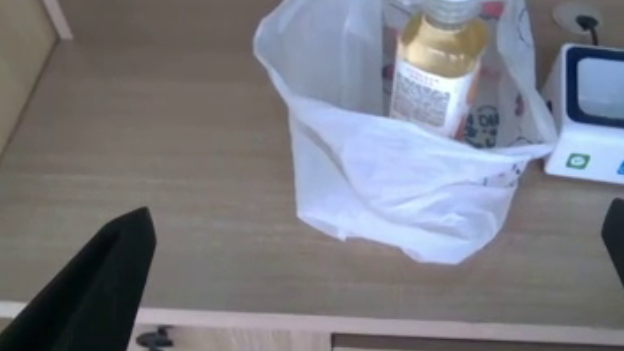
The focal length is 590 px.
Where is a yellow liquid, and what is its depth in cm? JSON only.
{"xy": [441, 50], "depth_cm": 41.0}
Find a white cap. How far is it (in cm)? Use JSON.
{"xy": [450, 6], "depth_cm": 38.9}
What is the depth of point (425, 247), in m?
0.436
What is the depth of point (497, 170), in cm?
42.8
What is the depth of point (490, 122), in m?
0.552
